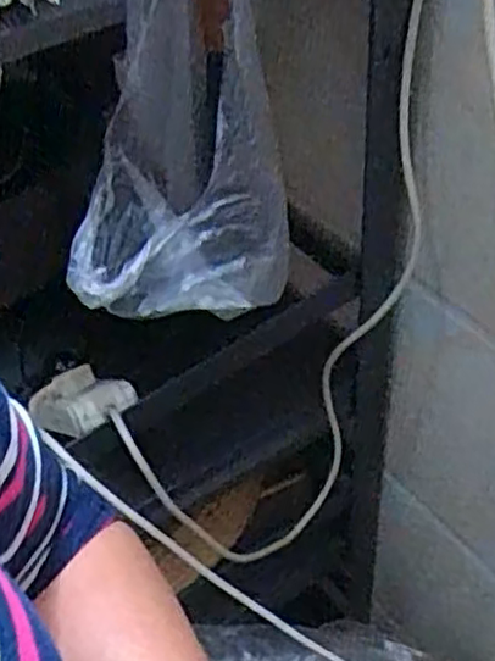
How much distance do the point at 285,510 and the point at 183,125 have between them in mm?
540

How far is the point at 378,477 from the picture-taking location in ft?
3.24

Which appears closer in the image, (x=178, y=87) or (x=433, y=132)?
(x=178, y=87)

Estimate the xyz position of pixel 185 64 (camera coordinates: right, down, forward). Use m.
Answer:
(-0.037, -0.157, 0.502)

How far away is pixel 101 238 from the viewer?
50.3cm

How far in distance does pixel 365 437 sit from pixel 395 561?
19.2cm

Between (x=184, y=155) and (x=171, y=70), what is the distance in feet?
0.18

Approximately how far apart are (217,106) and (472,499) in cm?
57.1

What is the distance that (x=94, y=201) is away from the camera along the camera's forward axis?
1.656 ft

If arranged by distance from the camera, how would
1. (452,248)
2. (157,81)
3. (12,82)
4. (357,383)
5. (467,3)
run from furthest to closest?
1. (357,383)
2. (452,248)
3. (467,3)
4. (157,81)
5. (12,82)

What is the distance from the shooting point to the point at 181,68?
1.651 ft

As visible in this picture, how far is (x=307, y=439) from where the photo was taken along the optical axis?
34.42 inches

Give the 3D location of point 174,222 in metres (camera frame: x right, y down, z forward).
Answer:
(-0.045, -0.066, 0.517)

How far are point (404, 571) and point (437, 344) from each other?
35.9 cm

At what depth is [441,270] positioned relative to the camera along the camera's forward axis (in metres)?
0.73

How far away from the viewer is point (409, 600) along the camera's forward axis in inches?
40.90

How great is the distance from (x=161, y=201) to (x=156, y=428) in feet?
0.93

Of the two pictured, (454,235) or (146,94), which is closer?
(146,94)

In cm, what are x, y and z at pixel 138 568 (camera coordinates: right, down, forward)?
(-4.4, 9.6, 33.4)

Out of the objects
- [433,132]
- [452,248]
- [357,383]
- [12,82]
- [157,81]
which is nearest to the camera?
[12,82]

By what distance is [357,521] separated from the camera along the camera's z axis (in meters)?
1.03

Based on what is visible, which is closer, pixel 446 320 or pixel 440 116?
pixel 440 116

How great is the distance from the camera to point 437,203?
2.279 feet
